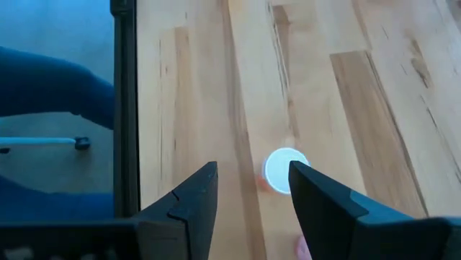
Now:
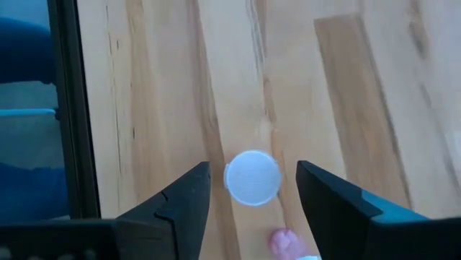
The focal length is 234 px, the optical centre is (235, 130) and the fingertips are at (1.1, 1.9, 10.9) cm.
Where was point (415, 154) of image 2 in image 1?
[427, 167]
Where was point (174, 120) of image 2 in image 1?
[211, 134]
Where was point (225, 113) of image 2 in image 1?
[255, 128]
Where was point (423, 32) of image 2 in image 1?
[424, 67]
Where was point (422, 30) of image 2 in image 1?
[423, 65]
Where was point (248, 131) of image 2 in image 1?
[274, 144]
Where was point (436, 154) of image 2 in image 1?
[447, 168]
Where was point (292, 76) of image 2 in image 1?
[313, 99]
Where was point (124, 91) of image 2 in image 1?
[169, 108]
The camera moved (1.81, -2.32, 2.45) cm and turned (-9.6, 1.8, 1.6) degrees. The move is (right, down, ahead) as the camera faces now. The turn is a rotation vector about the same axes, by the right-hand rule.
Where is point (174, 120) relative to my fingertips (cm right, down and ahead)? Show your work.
In image 1: (211, 134)
Lens distortion: small
Without the rotation = (211, 134) rotated by (9.6, -1.8, -1.6) degrees = (203, 95)
Parallax in x = 203 - 174 = 29 px
Pixels from centre = 203 - 235 = -32 px
Depth = (focal length × move right - pixels from centre × move ahead) / parallax = (234 × 1.81 - (-32) × 2.45) / 29 = (423.54 - (-78.4)) / 29 = 501.94 / 29 = 17.3 cm
Right of the camera = (x - centre x) × depth / focal length = (174 - 235) × 17.3 / 234 = -4.5 cm
Down from the camera = (y - centre y) × depth / focal length = (120 - 130) × 17.3 / 234 = -0.7 cm
From the fingertips = (right, down, depth) - fingertips = (-4.5, -0.7, 17.3) - (1.1, 1.9, 10.9) = (-5.6, -2.6, 6.4) cm
Would the fingertips close on that exact spot? no
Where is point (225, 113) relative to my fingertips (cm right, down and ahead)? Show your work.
In image 1: (255, 128)
Lens distortion: small
Without the rotation = (255, 128) rotated by (9.6, -1.8, -1.6) degrees = (247, 88)
Parallax in y = 88 - 113 = -25 px
Pixels from centre = 88 - 130 = -42 px
Depth = (focal length × move down - pixels from centre × move ahead) / parallax = (234 × (-2.32) - (-42) × 2.45) / (-25) = (-542.88 - (-102.9)) / (-25) = -439.98 / (-25) = 17.6 cm
Right of the camera = (x - centre x) × depth / focal length = (225 - 235) × 17.6 / 234 = -0.8 cm
Down from the camera = (y - centre y) × depth / focal length = (113 - 130) × 17.6 / 234 = -1.3 cm
From the fingertips = (right, down, depth) - fingertips = (-0.8, -1.3, 17.6) - (1.1, 1.9, 10.9) = (-1.9, -3.2, 6.7) cm
Would the fingertips close on that exact spot? no
